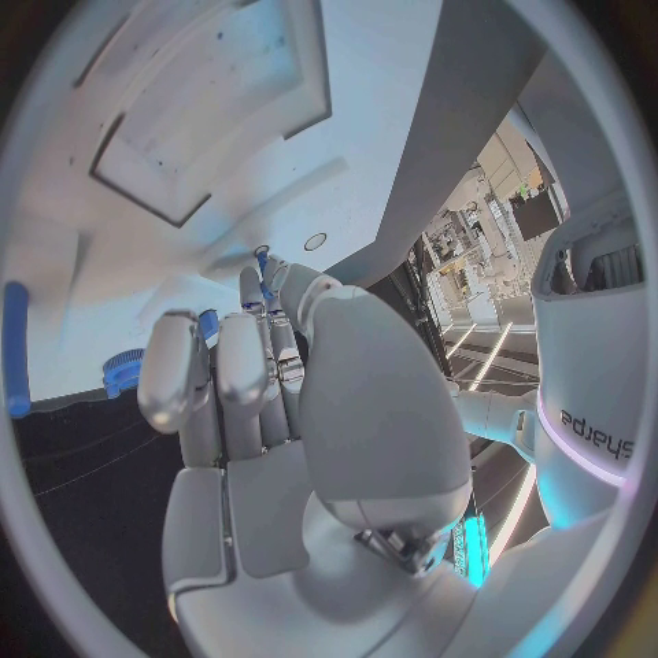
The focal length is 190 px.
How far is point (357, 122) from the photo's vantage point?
0.071 m

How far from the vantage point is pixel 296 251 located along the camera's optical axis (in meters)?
0.158

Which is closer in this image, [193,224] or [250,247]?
[193,224]

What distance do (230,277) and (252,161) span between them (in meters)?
0.088

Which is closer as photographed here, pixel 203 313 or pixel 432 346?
pixel 203 313

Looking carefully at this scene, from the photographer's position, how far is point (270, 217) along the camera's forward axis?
10.4cm

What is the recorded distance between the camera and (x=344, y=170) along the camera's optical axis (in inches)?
3.94

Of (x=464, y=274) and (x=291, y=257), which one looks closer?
(x=291, y=257)

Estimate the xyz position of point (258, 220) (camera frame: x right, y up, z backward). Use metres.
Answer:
(-0.038, 0.052, -0.100)

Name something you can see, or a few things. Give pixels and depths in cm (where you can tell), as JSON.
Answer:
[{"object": "blue peg", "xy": [14, 350]}, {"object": "board", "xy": [206, 165], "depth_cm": 4.3}, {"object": "gear", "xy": [124, 370]}]

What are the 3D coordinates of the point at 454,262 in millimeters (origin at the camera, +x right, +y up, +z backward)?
(2217, 882, -2550)

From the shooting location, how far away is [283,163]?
0.244ft

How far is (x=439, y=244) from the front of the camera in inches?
107.50

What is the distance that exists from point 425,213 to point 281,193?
269 mm

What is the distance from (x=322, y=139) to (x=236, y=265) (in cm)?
9.1

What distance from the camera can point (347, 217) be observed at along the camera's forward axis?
15.4 cm

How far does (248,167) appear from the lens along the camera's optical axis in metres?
0.066

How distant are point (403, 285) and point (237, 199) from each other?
29.52 inches
